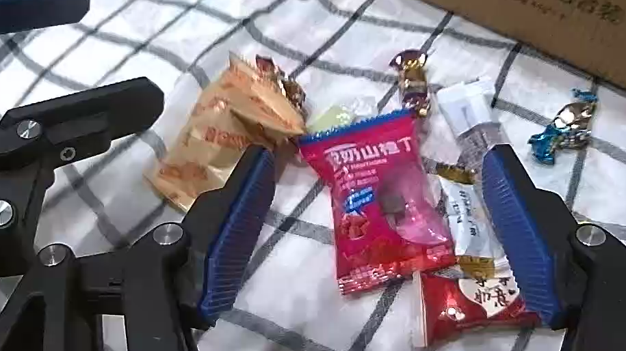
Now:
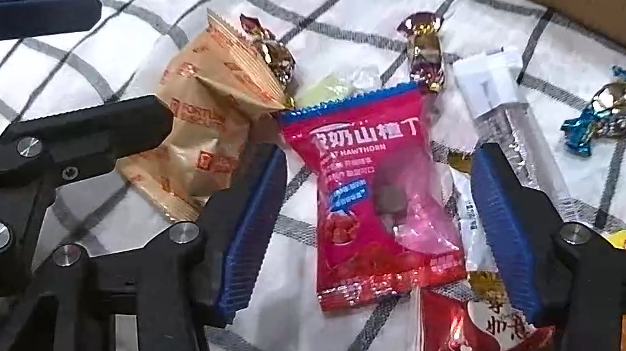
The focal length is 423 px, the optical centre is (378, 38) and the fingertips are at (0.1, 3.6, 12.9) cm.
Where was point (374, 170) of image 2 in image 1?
[379, 179]
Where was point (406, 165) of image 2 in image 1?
[402, 176]
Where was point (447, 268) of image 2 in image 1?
[440, 255]
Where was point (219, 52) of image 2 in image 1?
[243, 88]
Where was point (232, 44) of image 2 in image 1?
[254, 81]
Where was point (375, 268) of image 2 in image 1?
[383, 258]
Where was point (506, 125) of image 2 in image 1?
[482, 141]
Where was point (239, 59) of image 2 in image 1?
[261, 93]
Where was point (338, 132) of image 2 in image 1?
[348, 151]
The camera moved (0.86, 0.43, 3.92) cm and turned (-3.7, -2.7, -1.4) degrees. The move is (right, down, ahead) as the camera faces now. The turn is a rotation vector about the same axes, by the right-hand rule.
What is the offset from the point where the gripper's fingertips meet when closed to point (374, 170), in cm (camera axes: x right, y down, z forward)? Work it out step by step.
In image 1: (379, 179)
Lens distortion: small
Corrected for the turn = (379, 179) rotated by (3.7, 2.7, 1.4) degrees = (396, 150)
Parallax in x = 396 - 374 = 22 px
Pixels from centre = 396 - 378 = 18 px
Depth = (focal length * move right - pixels from centre * move ahead) / parallax = (423 * 0.86 - 18 * 3.92) / 22 = (363.78 - 70.56) / 22 = 293.22 / 22 = 13.3 cm
Right of the camera ≈ -0.1 cm
Down from the camera ≈ 4.3 cm
From the fingertips = (right, down, depth) - fingertips = (-0.1, 4.3, 13.3) - (0.1, 3.6, 12.9) = (-0.2, 0.7, 0.4) cm
Is that point where the fingertips would close? yes
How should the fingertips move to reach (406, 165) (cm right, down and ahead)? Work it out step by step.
In image 1: (402, 176)
Lens distortion: too large to triangulate
Depth ≈ 14.9 cm
Right of the camera ≈ 1.0 cm
Down from the camera ≈ 4.7 cm
From the fingertips = (right, down, depth) - fingertips = (1.0, 4.7, 14.9) - (0.1, 3.6, 12.9) = (0.9, 1.1, 2.0) cm
Is that point where the fingertips would close? no
